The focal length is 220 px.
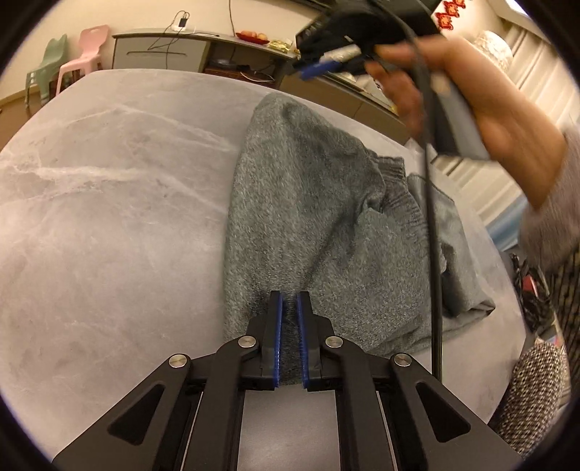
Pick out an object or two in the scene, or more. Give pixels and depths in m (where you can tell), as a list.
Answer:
- grey knit sweater (319, 225): 0.159 m
- grey marble table (109, 217): 0.123 m
- cable (433, 254)

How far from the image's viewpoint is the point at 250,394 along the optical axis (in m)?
0.109

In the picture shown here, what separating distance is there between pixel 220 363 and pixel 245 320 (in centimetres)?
5.5

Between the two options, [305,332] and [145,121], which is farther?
[145,121]

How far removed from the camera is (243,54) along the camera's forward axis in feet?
3.602

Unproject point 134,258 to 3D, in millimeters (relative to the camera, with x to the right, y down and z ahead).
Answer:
(-100, 12, 120)

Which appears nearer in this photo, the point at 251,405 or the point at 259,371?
the point at 259,371

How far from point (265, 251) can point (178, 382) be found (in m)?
0.095

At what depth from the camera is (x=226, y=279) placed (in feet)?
0.424

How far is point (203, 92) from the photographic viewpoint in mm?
278

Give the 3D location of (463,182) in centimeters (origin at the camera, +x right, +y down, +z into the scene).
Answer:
(163.4, -53.1, 154.5)

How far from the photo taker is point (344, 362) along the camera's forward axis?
65mm

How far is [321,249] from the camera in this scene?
0.496ft

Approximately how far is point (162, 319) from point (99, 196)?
0.111 metres

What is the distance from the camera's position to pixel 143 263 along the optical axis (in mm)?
121

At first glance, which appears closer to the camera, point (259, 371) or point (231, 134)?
point (259, 371)

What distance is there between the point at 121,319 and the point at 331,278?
0.136 metres

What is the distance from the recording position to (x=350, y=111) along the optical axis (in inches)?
54.10
